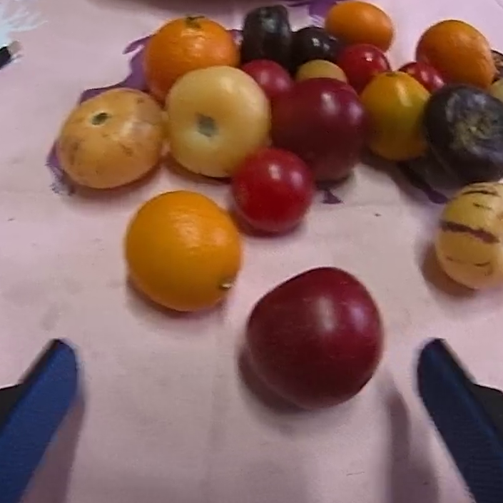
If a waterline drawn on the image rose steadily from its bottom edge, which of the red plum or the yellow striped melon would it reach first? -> The red plum.
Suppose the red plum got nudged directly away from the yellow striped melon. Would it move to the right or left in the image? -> Left.
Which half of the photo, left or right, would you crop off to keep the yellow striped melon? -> Left.
